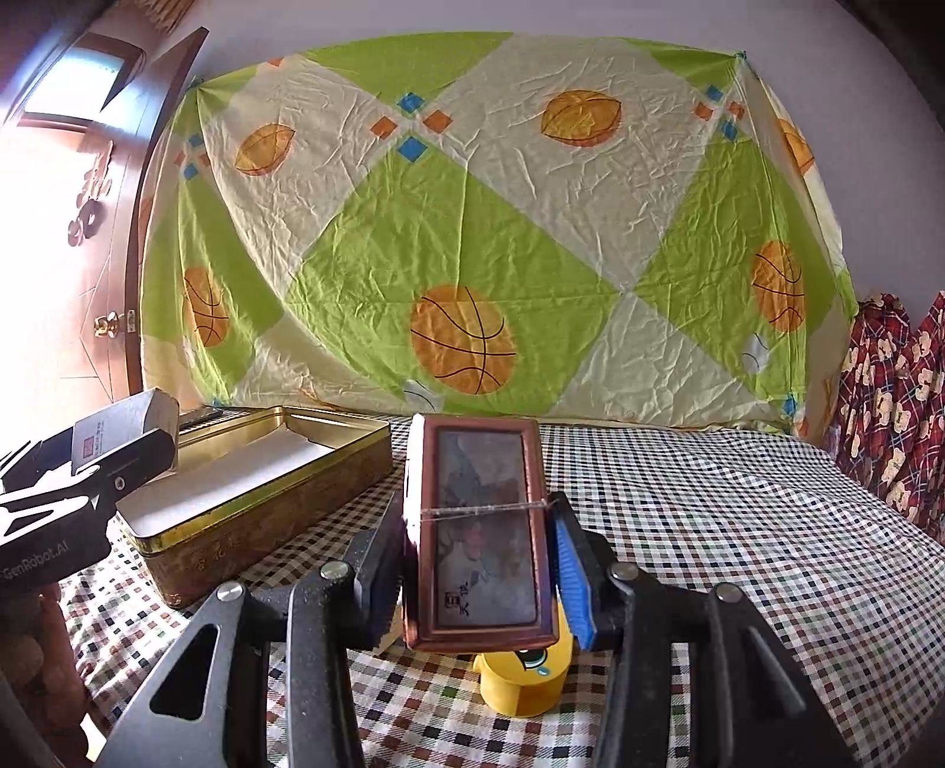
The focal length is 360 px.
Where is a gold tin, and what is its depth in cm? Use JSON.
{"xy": [205, 550], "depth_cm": 16.6}
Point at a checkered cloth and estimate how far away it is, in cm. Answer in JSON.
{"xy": [762, 513], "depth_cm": 26.4}
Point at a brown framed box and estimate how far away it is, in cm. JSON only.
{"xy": [471, 574], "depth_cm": 9.1}
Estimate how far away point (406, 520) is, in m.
0.100
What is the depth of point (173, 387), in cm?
60.8
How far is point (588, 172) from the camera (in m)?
0.442
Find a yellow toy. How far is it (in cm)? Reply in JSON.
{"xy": [520, 683], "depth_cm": 10.8}
